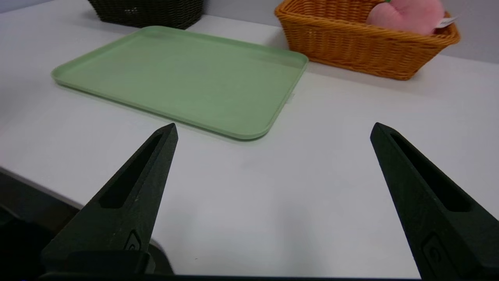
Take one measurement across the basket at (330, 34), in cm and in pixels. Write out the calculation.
Actual size ≈ 26.0 cm
Edges: (276, 15), (440, 51)
Size in pixels = √((440 - 276)² + (51 - 15)²) = 168 px
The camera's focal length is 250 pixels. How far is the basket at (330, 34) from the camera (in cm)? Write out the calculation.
Distance = focal length · actual size / size in pixels = 250 · 26.0 / 168 = 38.7 cm
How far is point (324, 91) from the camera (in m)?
0.407
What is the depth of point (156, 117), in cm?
34.5
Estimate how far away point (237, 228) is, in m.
0.229
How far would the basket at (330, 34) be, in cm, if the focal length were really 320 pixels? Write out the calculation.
Distance = focal length · actual size / size in pixels = 320 · 26.0 / 168 = 49.5 cm
